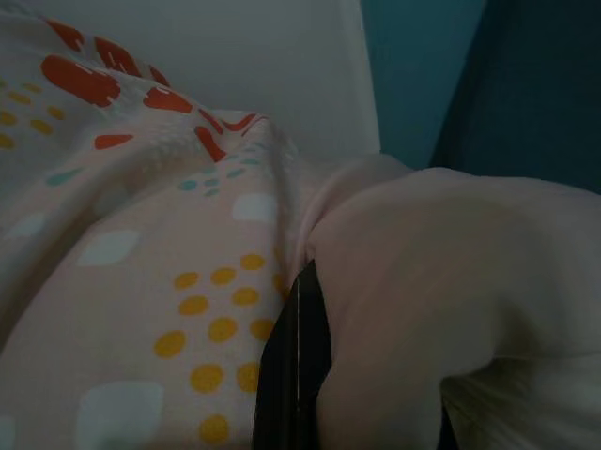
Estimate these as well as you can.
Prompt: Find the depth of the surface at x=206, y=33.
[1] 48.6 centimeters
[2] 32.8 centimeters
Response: 2

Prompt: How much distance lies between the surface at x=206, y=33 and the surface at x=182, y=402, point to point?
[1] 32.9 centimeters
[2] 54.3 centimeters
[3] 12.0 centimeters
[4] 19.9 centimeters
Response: 1

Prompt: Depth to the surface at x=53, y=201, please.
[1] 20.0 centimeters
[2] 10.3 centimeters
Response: 2

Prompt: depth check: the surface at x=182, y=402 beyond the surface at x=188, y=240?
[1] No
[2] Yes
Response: 1

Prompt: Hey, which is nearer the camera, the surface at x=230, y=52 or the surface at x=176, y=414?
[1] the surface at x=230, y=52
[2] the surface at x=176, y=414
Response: 2

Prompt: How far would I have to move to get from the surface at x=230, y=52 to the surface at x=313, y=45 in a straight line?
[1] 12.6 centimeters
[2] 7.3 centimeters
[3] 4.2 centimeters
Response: 2

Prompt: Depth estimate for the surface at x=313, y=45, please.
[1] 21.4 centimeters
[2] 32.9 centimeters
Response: 2

